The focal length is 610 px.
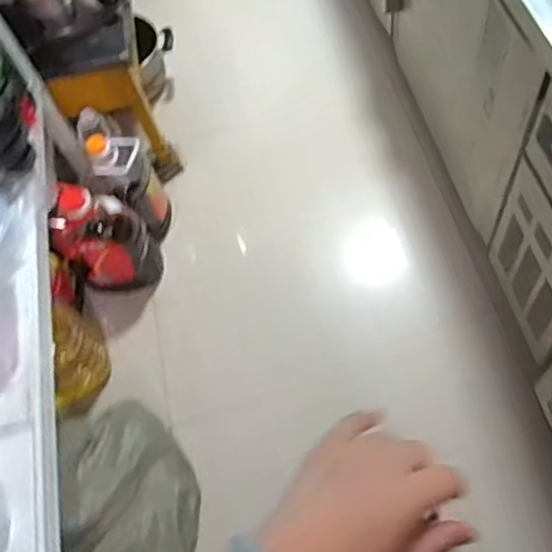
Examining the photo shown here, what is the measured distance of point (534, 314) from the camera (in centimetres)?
116.9

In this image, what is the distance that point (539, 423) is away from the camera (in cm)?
127.9

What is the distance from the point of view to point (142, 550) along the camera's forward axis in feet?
4.225

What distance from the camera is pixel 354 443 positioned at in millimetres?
407

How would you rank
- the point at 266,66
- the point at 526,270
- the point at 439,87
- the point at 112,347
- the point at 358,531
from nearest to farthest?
the point at 358,531 → the point at 526,270 → the point at 439,87 → the point at 112,347 → the point at 266,66

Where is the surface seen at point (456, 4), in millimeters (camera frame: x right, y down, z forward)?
(399, -605, 1236)

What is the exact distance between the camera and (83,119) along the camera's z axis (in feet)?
4.981

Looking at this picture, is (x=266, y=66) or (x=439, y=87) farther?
(x=266, y=66)

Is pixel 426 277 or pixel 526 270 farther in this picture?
pixel 426 277

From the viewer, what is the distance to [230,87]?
86.23 inches

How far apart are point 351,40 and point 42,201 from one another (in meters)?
1.307

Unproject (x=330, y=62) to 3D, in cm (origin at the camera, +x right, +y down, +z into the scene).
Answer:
(19.9, -77.3, 210.1)

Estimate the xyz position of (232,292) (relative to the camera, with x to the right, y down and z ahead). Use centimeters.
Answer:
(-12.5, 4.0, 201.2)

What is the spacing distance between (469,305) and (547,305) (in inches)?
17.87

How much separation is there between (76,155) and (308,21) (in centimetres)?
108.5

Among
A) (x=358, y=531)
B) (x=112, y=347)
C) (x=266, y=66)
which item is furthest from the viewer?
(x=266, y=66)

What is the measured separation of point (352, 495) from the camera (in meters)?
0.362

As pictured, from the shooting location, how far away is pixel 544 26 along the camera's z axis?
2.671 feet

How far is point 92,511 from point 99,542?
59 millimetres

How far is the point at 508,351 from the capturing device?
4.663 ft

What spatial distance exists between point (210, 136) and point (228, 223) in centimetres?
31.5

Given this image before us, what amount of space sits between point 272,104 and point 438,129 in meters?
0.784

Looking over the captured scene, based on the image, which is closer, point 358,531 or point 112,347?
point 358,531
